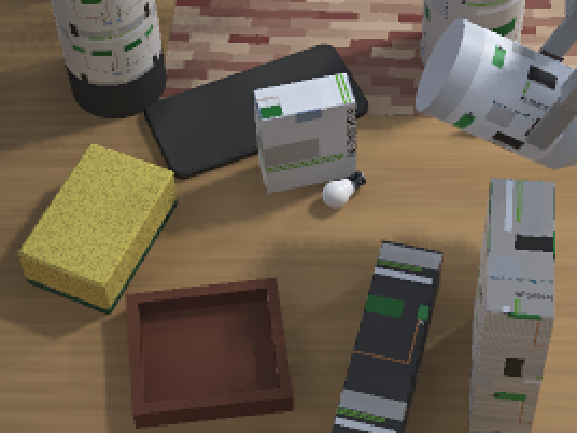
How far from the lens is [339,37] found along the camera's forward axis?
3.753 feet

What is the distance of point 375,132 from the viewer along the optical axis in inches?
42.80

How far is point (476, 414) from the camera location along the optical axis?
0.91 metres

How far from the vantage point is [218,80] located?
1.11 meters

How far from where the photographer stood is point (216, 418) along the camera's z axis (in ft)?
3.12

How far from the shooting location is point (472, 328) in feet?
3.23

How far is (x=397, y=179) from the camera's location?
41.76 inches
